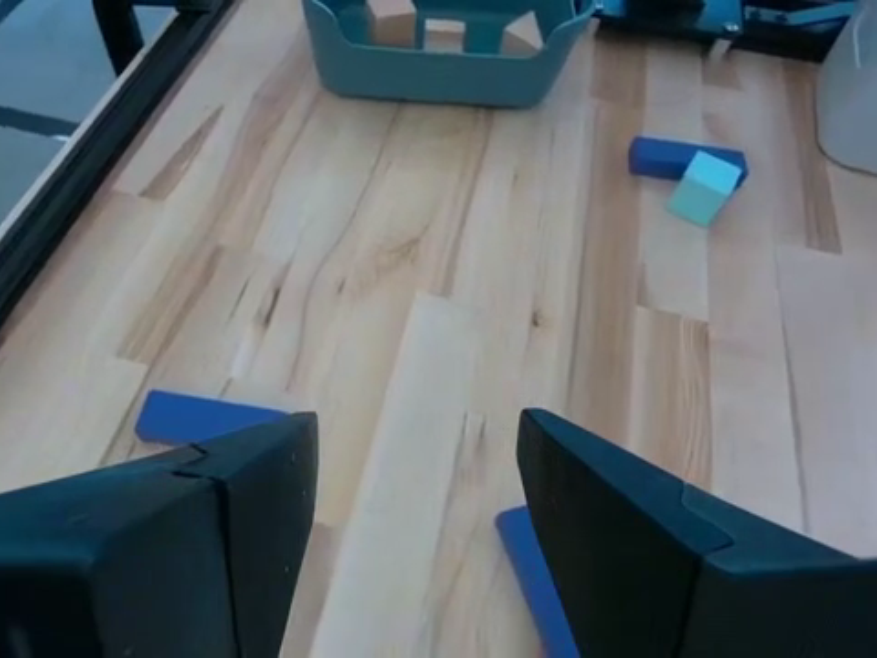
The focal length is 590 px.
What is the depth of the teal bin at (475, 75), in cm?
41.3
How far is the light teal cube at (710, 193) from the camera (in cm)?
37.3
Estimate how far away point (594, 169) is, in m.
0.420
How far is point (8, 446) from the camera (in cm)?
30.6
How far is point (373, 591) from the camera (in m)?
0.273
